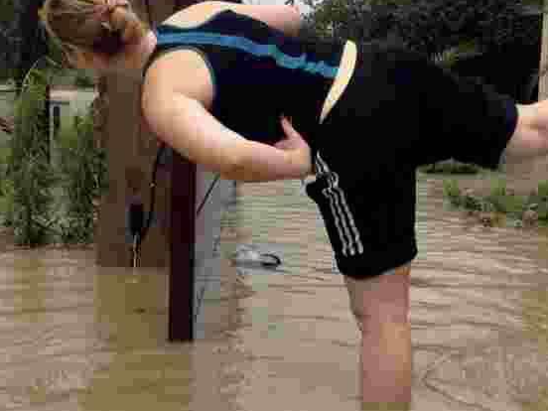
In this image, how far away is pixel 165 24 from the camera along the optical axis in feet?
9.86

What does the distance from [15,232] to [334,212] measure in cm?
364

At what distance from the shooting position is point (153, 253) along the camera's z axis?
5.41 m

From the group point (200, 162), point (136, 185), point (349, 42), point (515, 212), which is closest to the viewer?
point (200, 162)

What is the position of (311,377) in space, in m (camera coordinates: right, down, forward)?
(0.13, 0.60, 3.60)

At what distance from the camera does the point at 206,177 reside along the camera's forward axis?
5.53m

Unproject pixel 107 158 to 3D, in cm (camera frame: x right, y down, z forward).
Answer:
(-87, -25, 535)

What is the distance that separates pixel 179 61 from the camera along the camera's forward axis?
9.27ft

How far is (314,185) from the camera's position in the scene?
118 inches

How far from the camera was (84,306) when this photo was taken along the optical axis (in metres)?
4.58

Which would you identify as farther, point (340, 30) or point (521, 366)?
point (340, 30)

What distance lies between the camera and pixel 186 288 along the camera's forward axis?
156 inches

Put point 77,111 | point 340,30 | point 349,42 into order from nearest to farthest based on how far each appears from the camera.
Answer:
point 349,42 < point 77,111 < point 340,30

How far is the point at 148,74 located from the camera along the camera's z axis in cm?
287

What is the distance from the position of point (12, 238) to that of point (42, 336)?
2.31m

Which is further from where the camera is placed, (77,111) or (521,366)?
(77,111)

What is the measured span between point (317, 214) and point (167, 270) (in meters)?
2.70

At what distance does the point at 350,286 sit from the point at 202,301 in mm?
1680

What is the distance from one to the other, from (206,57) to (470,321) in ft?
6.96

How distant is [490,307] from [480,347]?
0.75m

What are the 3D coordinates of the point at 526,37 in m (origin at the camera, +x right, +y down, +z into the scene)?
(5.80, -3.86, 23.43)

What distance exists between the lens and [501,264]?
19.2 ft

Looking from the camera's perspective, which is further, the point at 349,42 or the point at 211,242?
the point at 211,242
